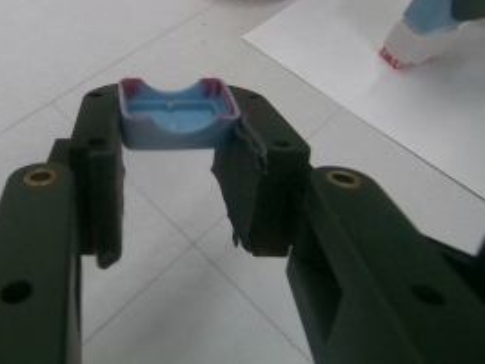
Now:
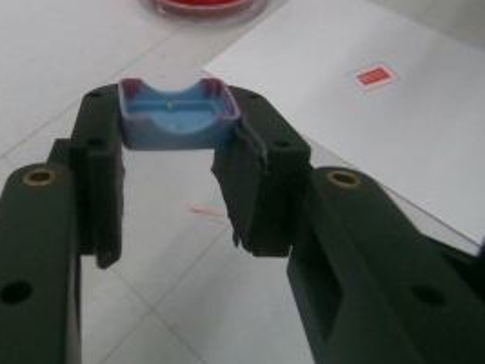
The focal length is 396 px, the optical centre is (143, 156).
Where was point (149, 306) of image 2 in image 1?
[192, 243]
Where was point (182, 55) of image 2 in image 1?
[223, 24]
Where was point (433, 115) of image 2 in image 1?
[461, 94]
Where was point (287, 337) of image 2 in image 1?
hidden
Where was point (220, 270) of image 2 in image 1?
hidden
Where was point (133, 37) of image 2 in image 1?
[175, 4]
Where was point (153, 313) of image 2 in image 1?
[195, 249]
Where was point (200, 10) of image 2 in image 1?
out of view
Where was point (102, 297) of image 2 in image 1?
[147, 232]
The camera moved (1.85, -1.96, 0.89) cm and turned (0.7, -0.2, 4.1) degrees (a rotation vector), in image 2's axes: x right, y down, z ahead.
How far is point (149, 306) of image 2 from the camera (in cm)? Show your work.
Match in image 1: (192, 243)
Lens distortion: small
With the camera's turn undone = (192, 243) rotated by (-0.7, 0.2, -4.1) degrees = (200, 244)
Shift in y = 244 - 306 = -62 px
Pixels from centre = 244 - 156 = 88 px
Depth = (focal length × move down - pixels from centre × move ahead) / shift = (396 × (-1.96) - 88 × 0.89) / (-62) = (-776.16 - 78.32) / (-62) = -854.48 / (-62) = 13.8 cm
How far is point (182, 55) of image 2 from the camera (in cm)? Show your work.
Match in image 1: (223, 24)
Lens distortion: small
With the camera's turn undone = (223, 24) rotated by (-0.7, 0.2, -4.1) degrees = (215, 24)
Shift in x = 215 - 182 = 33 px
Pixels from centre = 215 - 143 = 72 px
Depth = (focal length × move right - pixels from centre × move ahead) / shift = (396 × 1.85 - 72 × 0.89) / 33 = (732.6 - 64.08) / 33 = 668.52 / 33 = 20.3 cm
